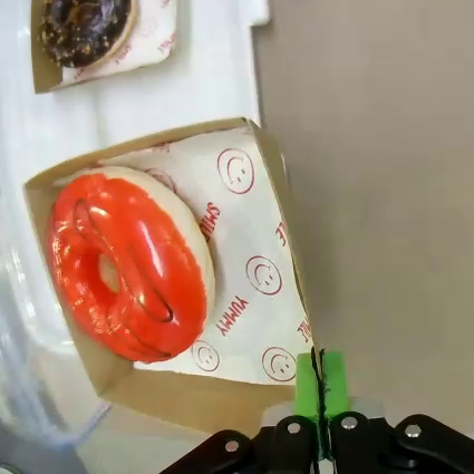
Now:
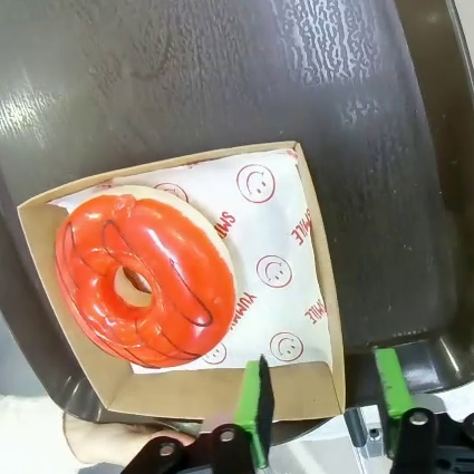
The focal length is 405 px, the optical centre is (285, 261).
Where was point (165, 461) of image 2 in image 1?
on the gripper
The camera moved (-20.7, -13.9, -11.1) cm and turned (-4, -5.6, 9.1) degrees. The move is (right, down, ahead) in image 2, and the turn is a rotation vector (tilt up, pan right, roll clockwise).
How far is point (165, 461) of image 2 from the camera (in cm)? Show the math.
Same point in image 1: it moves with the camera, so can't triangulate
Depth ≈ 9.4 cm
